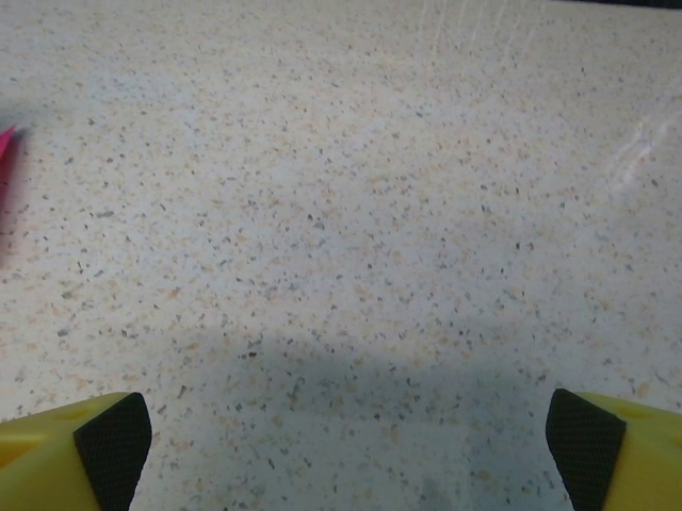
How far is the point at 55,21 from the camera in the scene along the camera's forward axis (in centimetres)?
29.5

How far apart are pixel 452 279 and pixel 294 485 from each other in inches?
4.12

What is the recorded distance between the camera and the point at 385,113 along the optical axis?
253 mm

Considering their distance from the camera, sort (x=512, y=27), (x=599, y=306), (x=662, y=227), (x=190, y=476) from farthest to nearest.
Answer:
1. (x=512, y=27)
2. (x=662, y=227)
3. (x=599, y=306)
4. (x=190, y=476)

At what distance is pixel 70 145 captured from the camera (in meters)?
0.222

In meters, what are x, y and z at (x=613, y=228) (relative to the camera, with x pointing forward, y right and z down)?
(0.209, 0.137, -0.016)

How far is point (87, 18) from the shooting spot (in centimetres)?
30.0

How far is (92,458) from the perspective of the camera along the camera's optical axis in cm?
7.4

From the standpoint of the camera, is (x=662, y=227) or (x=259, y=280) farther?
(x=662, y=227)

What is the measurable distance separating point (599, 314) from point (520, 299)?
3.4cm

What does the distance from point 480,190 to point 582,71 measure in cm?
15.8

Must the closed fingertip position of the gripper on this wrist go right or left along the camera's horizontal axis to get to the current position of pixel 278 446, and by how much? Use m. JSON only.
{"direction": "left", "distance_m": 0.023}

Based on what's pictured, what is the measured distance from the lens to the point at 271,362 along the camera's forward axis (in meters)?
0.159

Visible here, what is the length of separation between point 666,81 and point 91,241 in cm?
37.9

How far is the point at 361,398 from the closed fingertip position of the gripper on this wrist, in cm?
6.3

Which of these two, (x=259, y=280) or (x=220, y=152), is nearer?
(x=259, y=280)

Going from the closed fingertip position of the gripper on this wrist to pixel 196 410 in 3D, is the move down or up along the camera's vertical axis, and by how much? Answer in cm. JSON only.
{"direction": "down", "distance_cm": 1.9}

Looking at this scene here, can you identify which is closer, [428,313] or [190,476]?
[190,476]

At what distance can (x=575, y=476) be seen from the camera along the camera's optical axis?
0.274 ft

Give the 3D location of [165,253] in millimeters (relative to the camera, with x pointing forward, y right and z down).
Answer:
(185, -79, -3)

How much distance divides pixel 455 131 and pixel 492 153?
0.086ft

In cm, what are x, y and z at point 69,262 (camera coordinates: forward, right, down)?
(18.0, -11.9, 0.1)

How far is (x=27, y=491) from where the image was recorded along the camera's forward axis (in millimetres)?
60

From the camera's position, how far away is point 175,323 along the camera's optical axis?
16.6 cm

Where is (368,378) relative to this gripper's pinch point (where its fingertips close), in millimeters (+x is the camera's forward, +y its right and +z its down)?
(64, 8, 10)

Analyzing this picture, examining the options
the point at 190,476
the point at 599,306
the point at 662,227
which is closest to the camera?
the point at 190,476

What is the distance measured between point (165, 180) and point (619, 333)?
0.222 meters
